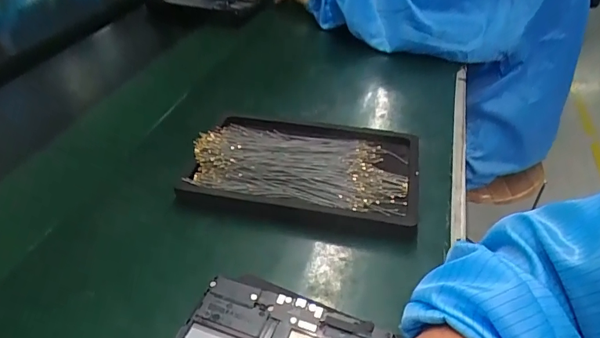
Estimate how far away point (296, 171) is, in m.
0.483
